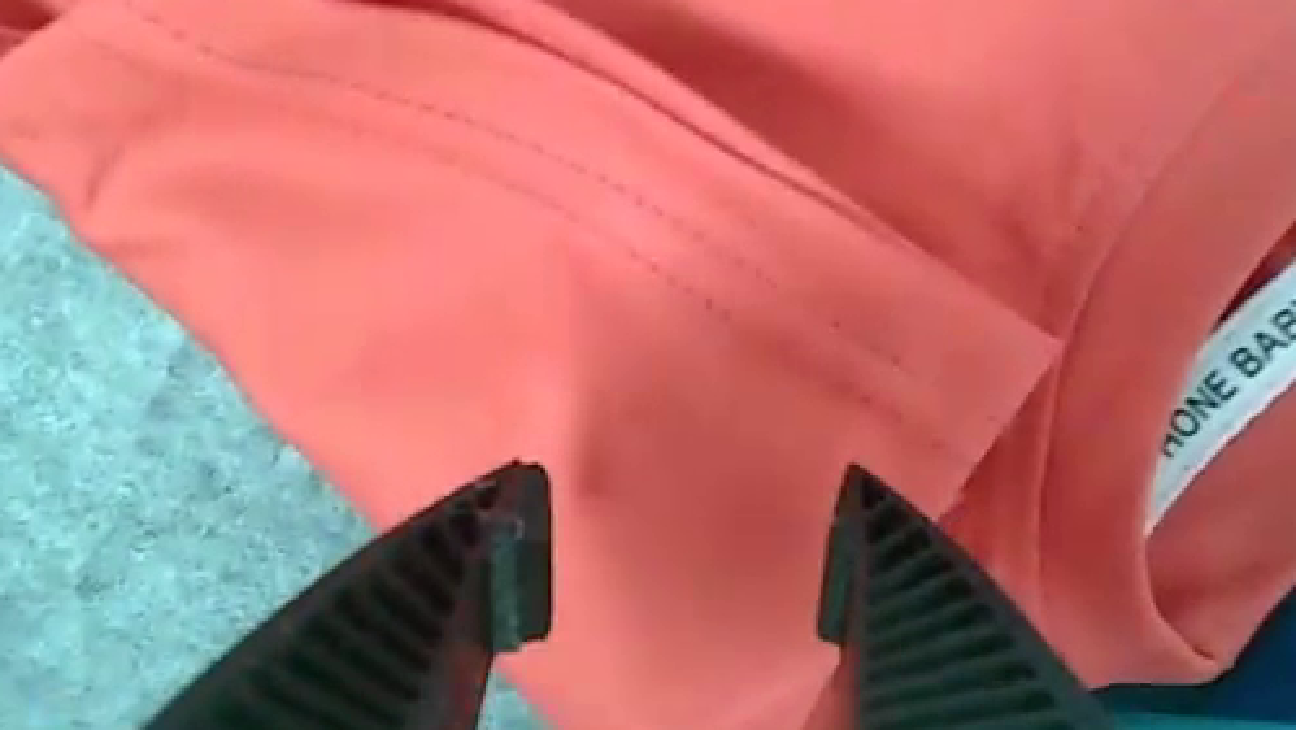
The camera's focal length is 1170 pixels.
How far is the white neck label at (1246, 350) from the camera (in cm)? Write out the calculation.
True span ≈ 1.2 cm
Edge pixels: (1222, 325), (1284, 391)
Apparent span = √((1284 − 1222)² + (391 − 325)²) = 91 px
Depth = focal length × true span ÷ apparent span = 1170 × 1.2 ÷ 91 = 15.4 cm
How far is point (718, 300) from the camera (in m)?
0.153
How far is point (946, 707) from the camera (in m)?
0.092
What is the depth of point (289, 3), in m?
0.139
